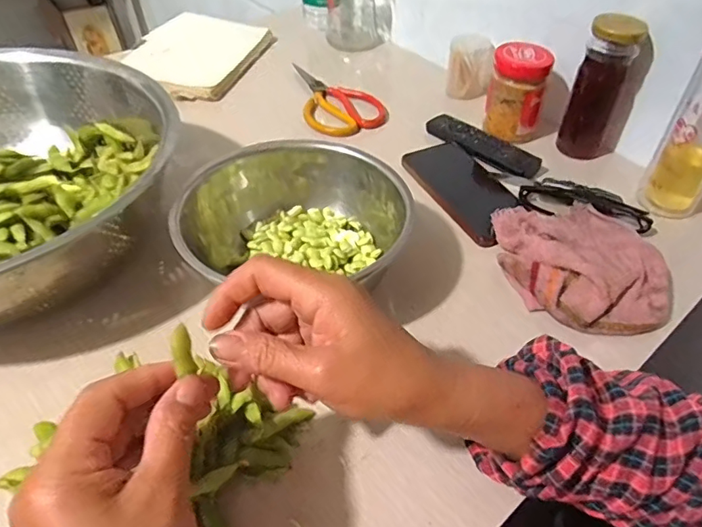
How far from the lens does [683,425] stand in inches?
11.56

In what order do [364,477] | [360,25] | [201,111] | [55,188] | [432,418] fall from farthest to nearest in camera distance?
[360,25], [201,111], [55,188], [364,477], [432,418]

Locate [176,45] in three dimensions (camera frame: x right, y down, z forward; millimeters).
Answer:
(-244, -305, 788)

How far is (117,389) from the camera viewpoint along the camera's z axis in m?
0.239

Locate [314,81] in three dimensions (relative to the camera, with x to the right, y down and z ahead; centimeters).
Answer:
(-4.5, -24.6, 73.1)

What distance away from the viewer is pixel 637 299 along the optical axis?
1.373 feet

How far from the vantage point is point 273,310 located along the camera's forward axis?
29.4 cm

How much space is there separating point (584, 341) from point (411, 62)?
564mm

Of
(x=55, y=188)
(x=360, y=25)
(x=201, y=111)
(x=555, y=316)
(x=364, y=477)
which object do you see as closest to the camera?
(x=364, y=477)

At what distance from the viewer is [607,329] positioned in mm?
411

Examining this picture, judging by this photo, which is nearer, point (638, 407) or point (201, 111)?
point (638, 407)

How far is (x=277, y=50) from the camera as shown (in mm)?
822

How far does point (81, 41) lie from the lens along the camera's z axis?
171.4cm

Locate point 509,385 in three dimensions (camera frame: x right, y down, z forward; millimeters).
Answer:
(95, 73, 284)

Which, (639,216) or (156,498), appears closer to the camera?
(156,498)

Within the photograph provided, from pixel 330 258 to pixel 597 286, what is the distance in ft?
0.754

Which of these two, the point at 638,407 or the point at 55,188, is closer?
the point at 638,407

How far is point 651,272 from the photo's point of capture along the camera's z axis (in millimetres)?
431

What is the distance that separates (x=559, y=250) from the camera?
1.442 ft

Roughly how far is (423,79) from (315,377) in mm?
643

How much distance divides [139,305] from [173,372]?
0.697ft

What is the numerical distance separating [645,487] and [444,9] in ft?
2.277

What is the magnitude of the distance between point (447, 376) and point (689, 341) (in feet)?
1.888
